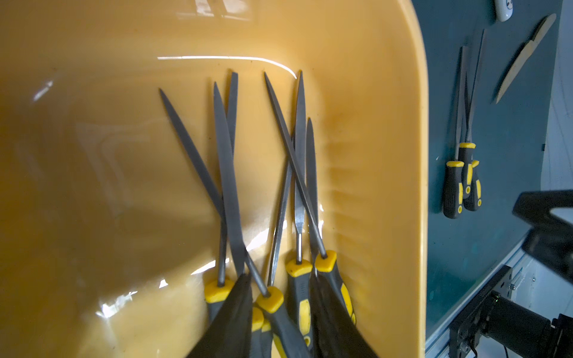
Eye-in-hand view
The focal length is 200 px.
In gripper coordinates, the offset from the fingertips to the storage box at column 387, row 154 is 0.05 meters right, 0.05 meters up and 0.03 meters forward.
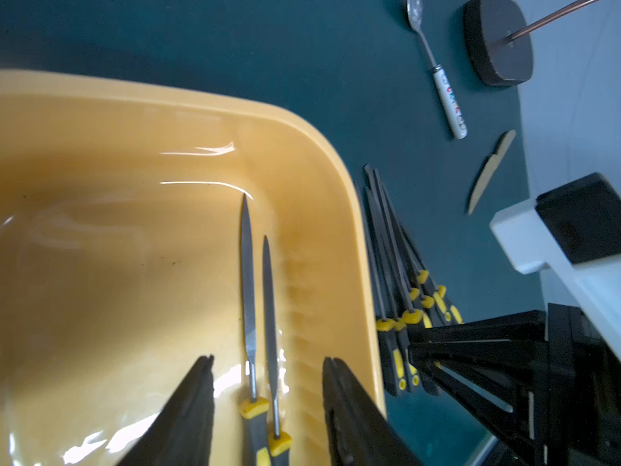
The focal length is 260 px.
In gripper coordinates, the offset from the fingertips to the spoon at column 443, row 89 is 0.20 meters right, 0.08 meters up and 0.27 meters forward.
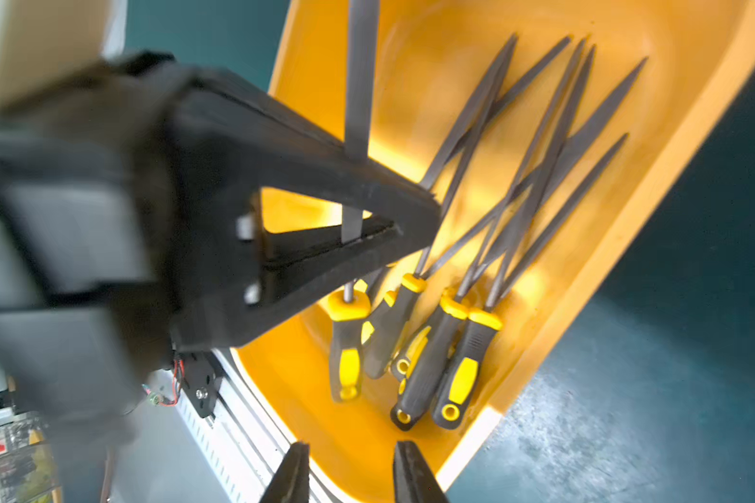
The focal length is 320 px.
In gripper coordinates, the offset from the fingertips to the flat file at column 354, row 75 is 0.00 meters right, 0.10 meters up and 0.03 meters forward.
